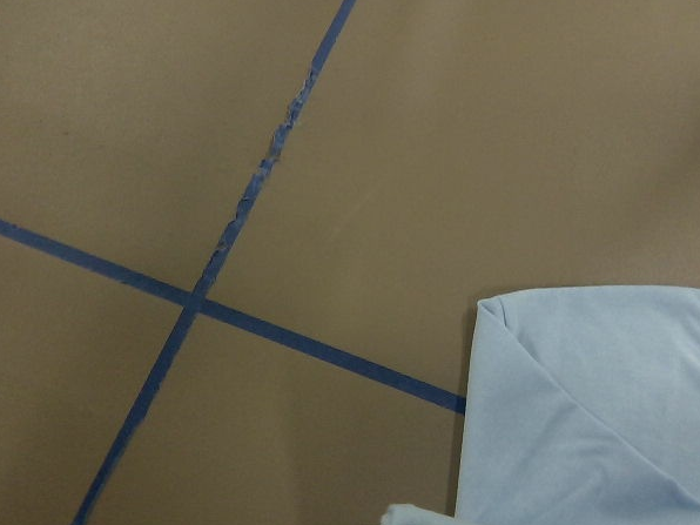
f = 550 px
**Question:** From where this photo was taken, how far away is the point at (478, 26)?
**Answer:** 44.7 cm.

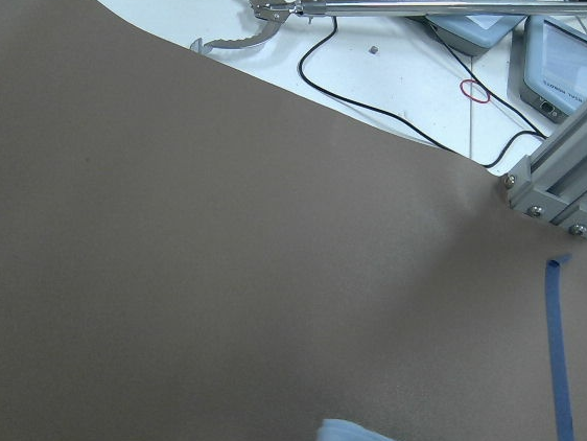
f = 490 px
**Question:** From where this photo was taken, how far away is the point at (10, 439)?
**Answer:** 17.4 cm.

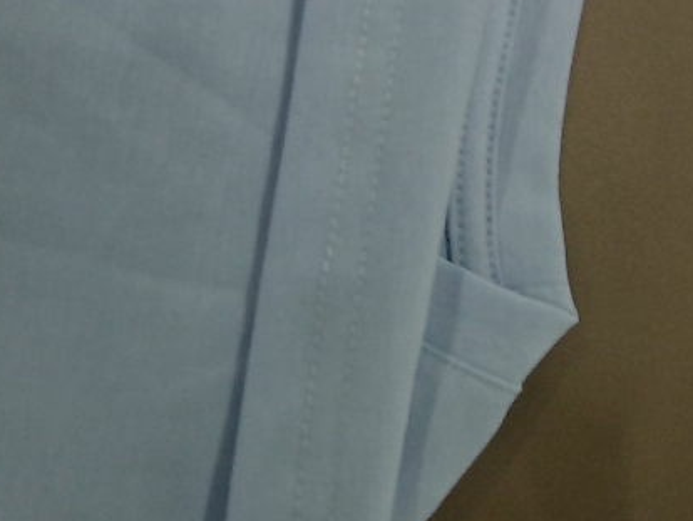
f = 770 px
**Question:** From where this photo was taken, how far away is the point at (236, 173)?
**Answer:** 14.9 cm.

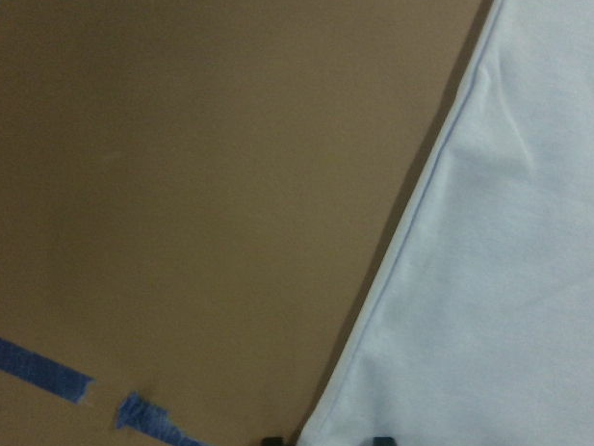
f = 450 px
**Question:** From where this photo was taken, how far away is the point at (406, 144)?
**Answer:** 15.9 cm.

